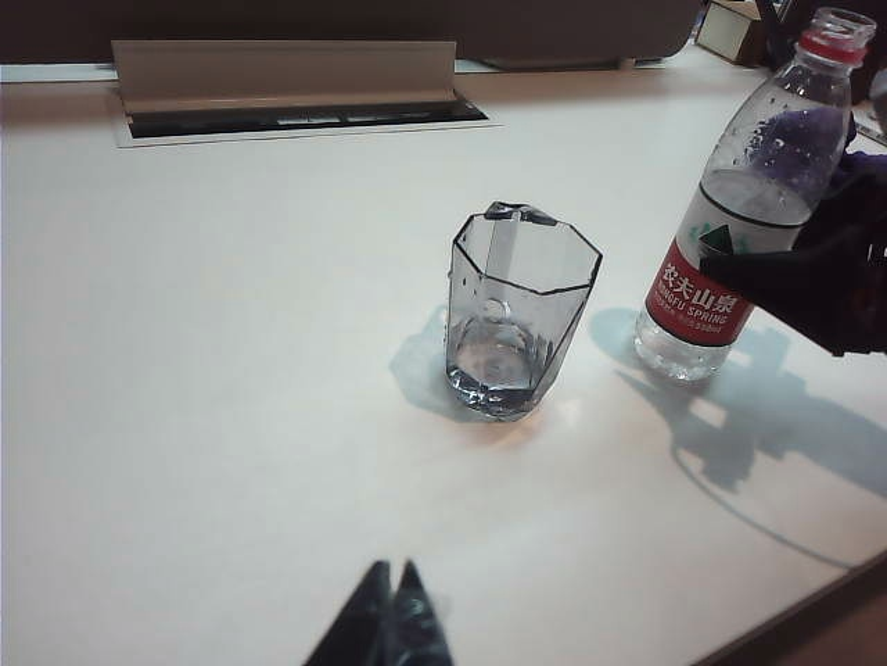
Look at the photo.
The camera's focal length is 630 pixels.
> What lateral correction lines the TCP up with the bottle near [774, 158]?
That's 17.3 cm to the right.
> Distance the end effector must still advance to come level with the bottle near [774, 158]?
27.1 cm more.
